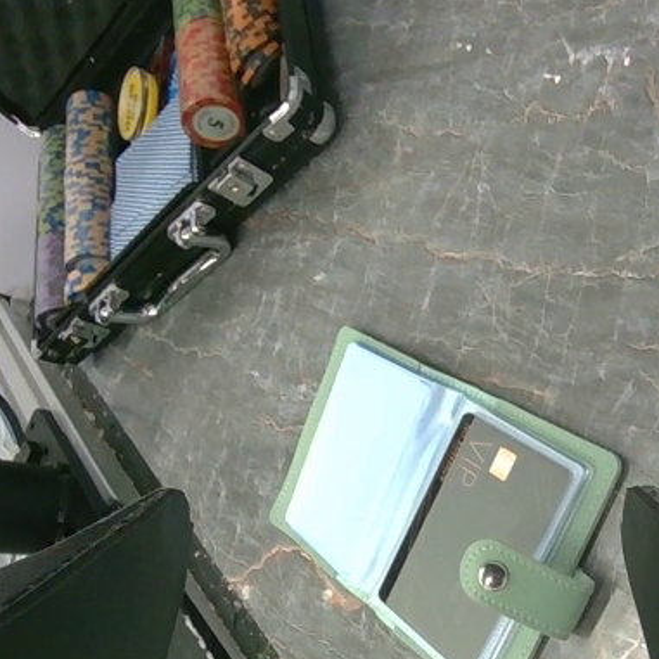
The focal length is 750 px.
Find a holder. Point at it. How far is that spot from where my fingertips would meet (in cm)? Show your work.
Where the fingertips would meet: pixel (405, 502), depth ~ 14.9 cm
Holder: pixel (402, 500), depth ~ 30.8 cm
Ahead = object depth - fingertip depth = 30.8 - 14.9 = 15.9 cm
Right of the fingertips ~ -0.3 cm
Down from the fingertips ~ 1.8 cm
Distance = sqrt(ahead**2 + right**2 + down**2) = sqrt(15.9**2 + (-0.3)**2 + 1.8**2) = 16.0 cm
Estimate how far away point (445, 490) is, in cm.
29.4
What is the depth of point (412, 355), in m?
0.333
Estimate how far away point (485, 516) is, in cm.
28.0
